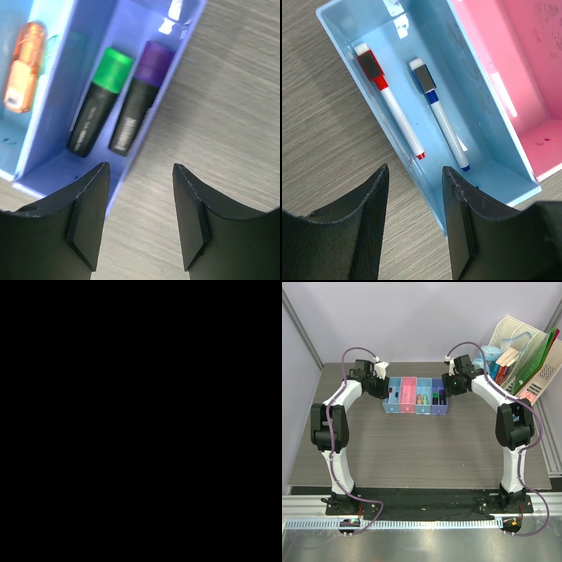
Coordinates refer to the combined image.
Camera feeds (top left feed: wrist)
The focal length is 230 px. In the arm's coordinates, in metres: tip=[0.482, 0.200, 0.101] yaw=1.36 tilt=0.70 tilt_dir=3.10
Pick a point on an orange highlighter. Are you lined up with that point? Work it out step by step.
Orange highlighter: at (26, 66)
Spot straight below the gripper: (152, 143)
Offset right in the picture ~ -0.117 m
Offset up in the picture ~ 0.072 m
Picture right, in the arm's axes = (cos(yaw), sin(yaw)) = (cos(1.36), sin(1.36)) = (0.209, 0.978)
Picture up, in the arm's axes = (-sin(yaw), cos(yaw)) = (-0.978, 0.209)
Move = offset right * picture right + offset up * picture up = -0.117 * (0.209, 0.978) + 0.072 * (-0.978, 0.209) = (-0.095, -0.099) m
New position = tip + move = (0.482, 0.200) + (-0.095, -0.099) = (0.387, 0.101) m
Distance to move = sqrt((-0.095)**2 + (-0.099)**2) = 0.137 m
Lined up (within 0.02 m)? 0.137 >= 0.02, so no
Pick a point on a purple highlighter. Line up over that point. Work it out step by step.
Purple highlighter: at (140, 96)
Spot straight below the gripper: (152, 143)
Offset right in the picture ~ -0.008 m
Offset up in the picture ~ 0.045 m
Picture right, in the arm's axes = (cos(yaw), sin(yaw)) = (cos(1.36), sin(1.36)) = (0.209, 0.978)
Picture up, in the arm's axes = (-sin(yaw), cos(yaw)) = (-0.978, 0.209)
Move = offset right * picture right + offset up * picture up = -0.008 * (0.209, 0.978) + 0.045 * (-0.978, 0.209) = (-0.046, 0.002) m
New position = tip + move = (0.482, 0.200) + (-0.046, 0.002) = (0.436, 0.202) m
Distance to move = sqrt((-0.046)**2 + 0.002**2) = 0.046 m
Already lined up (within 0.02 m)? 0.046 >= 0.02, so no
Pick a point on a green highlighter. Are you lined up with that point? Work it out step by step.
Green highlighter: at (100, 102)
Spot straight below the gripper: (152, 143)
Offset right in the picture ~ -0.045 m
Offset up in the picture ~ 0.039 m
Picture right, in the arm's axes = (cos(yaw), sin(yaw)) = (cos(1.36), sin(1.36)) = (0.209, 0.978)
Picture up, in the arm's axes = (-sin(yaw), cos(yaw)) = (-0.978, 0.209)
Move = offset right * picture right + offset up * picture up = -0.045 * (0.209, 0.978) + 0.039 * (-0.978, 0.209) = (-0.048, -0.036) m
New position = tip + move = (0.482, 0.200) + (-0.048, -0.036) = (0.434, 0.164) m
Distance to move = sqrt((-0.048)**2 + (-0.036)**2) = 0.060 m
Lined up (within 0.02 m)? 0.060 >= 0.02, so no
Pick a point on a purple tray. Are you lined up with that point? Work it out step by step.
Purple tray: at (50, 169)
Spot straight below the gripper: (152, 143)
Offset right in the picture ~ -0.084 m
Offset up in the picture ~ -0.018 m
Picture right, in the arm's axes = (cos(yaw), sin(yaw)) = (cos(1.36), sin(1.36)) = (0.209, 0.978)
Picture up, in the arm's axes = (-sin(yaw), cos(yaw)) = (-0.978, 0.209)
Move = offset right * picture right + offset up * picture up = -0.084 * (0.209, 0.978) + (-0.018) * (-0.978, 0.209) = (0.000, -0.086) m
New position = tip + move = (0.482, 0.200) + (0.000, -0.086) = (0.482, 0.114) m
Distance to move = sqrt(0.000**2 + (-0.086)**2) = 0.086 m
Lined up (within 0.02 m)? 0.086 >= 0.02, so no
